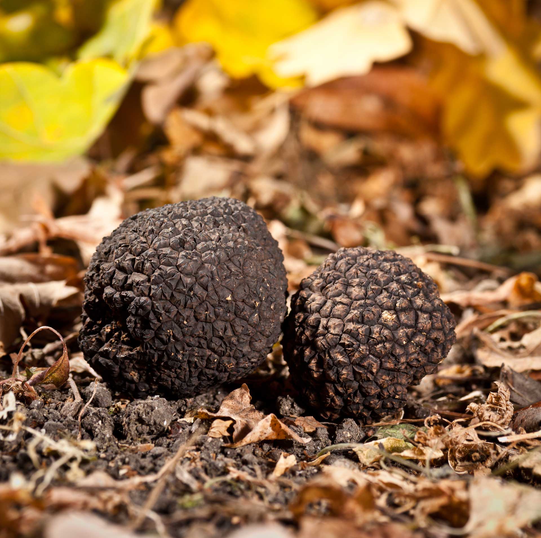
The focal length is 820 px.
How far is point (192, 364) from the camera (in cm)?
19.3
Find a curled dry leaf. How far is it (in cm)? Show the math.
Location: (249, 420)
Edges: (200, 409), (307, 442)
Apparent size = √((307 - 200)² + (442 - 409)²) = 112 px
True size ≈ 2.6 cm
Depth = focal length · true size / apparent size = 820 · 2.6 / 112 = 19.0 cm
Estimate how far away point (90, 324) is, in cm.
20.3
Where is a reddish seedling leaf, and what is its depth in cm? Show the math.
Location: (52, 371)
Edges: (35, 330), (57, 388)
Apparent size = √((57 - 35)² + (388 - 330)²) = 62 px
True size ≈ 1.5 cm
Depth = focal length · true size / apparent size = 820 · 1.5 / 62 = 19.8 cm
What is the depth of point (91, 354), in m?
0.200
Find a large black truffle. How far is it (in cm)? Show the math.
Location: (183, 298)
Edges: (92, 365), (270, 236)
Apparent size = √((270 - 92)² + (365 - 236)²) = 220 px
True size ≈ 5.2 cm
Depth = focal length · true size / apparent size = 820 · 5.2 / 220 = 19.4 cm
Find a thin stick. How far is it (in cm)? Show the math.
Location: (162, 481)
Edges: (132, 530), (198, 428)
Apparent size = √((198 - 132)² + (530 - 428)²) = 121 px
True size ≈ 2.4 cm
Depth = focal length · true size / apparent size = 820 · 2.4 / 121 = 16.3 cm
